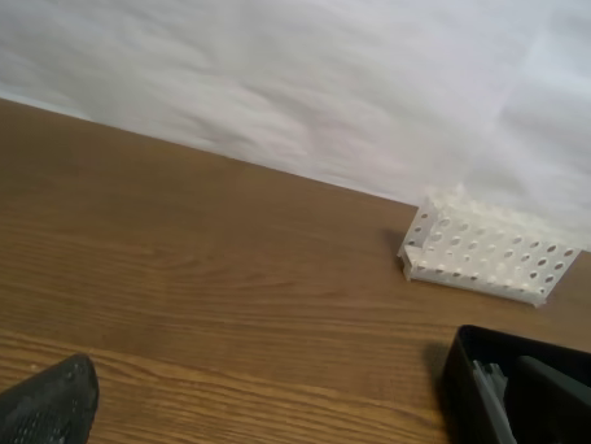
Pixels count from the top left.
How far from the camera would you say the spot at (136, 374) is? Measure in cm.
28.2 cm

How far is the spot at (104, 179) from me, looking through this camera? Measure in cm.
48.4 cm

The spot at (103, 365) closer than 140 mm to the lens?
No

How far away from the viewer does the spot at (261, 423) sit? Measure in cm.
27.6 cm

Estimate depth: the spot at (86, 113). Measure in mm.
602 mm

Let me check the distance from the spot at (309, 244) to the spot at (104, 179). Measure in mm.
247 mm

